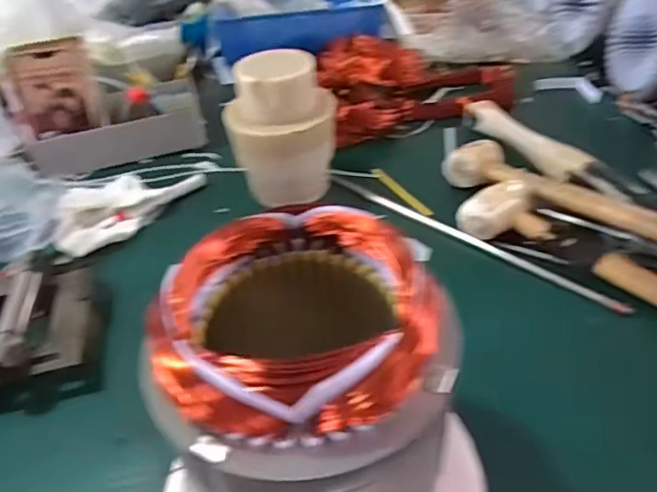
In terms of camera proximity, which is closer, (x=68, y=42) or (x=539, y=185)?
(x=539, y=185)

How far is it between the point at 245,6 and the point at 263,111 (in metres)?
0.553

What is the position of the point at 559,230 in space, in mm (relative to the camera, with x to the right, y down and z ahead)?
(210, -14, 489)

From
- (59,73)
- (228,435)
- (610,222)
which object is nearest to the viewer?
(228,435)

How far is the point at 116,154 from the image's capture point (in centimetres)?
69.3

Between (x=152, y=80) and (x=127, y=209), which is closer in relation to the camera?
(x=127, y=209)

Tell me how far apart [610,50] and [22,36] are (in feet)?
2.724

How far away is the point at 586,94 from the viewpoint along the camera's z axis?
756 mm

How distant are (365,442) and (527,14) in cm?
94.6

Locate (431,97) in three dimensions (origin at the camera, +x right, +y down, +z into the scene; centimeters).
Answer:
(15.4, -22.2, 79.6)

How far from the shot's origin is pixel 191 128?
0.726m

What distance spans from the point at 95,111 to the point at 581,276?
59.9 cm

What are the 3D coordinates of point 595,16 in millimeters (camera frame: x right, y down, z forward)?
(403, -347, 812)

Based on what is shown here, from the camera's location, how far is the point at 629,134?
751 mm

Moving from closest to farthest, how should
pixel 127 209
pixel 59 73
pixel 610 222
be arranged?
pixel 610 222 < pixel 127 209 < pixel 59 73

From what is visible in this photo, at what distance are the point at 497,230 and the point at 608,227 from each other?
0.098 meters

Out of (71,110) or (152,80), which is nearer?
(71,110)

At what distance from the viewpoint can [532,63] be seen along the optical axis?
856 mm

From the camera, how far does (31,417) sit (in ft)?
1.376

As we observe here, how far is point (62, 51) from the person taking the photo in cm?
66.4

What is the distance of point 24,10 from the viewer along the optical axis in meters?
0.684

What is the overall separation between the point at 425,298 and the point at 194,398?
4.34 inches

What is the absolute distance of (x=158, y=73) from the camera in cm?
73.8
